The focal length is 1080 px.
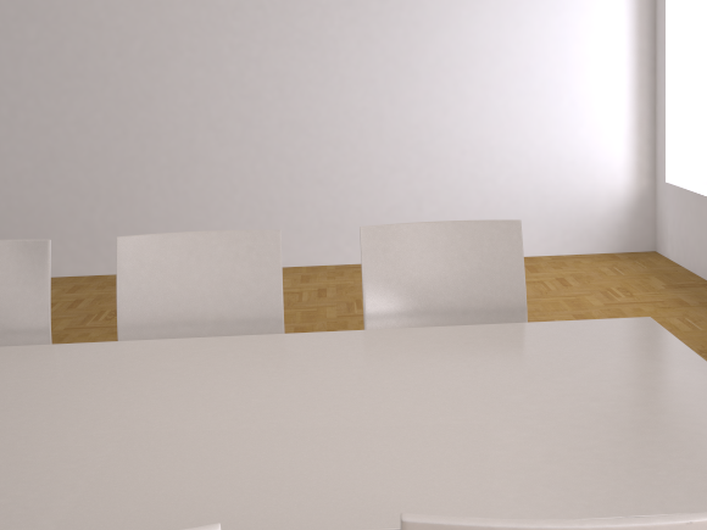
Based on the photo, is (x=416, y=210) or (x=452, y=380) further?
(x=416, y=210)

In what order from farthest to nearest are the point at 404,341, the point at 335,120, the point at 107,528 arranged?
the point at 335,120, the point at 404,341, the point at 107,528

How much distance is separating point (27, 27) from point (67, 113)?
2.07ft

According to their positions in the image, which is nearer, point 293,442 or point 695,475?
point 695,475

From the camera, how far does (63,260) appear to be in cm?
757

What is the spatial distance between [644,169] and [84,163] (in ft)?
12.8

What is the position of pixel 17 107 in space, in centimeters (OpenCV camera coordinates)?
(-228, -107, 737)

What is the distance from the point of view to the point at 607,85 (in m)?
7.43

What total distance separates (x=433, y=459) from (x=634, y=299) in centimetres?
459

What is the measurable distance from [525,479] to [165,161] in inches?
237

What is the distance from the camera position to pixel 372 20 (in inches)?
288

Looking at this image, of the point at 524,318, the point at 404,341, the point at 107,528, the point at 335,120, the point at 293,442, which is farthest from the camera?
the point at 335,120

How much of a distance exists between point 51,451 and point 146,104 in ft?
18.6

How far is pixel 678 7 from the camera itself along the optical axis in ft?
23.4

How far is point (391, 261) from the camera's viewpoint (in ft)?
10.3

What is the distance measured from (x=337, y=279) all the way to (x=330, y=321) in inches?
45.4

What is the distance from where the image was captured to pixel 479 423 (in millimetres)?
2029

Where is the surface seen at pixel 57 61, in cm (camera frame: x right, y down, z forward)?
(-200, -138, 732)

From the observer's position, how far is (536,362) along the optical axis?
2413mm

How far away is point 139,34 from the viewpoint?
7.30 m

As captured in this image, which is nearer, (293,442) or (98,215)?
(293,442)

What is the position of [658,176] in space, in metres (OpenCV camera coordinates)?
(2.13, -0.62, 7.48)

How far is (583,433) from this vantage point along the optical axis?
195 centimetres
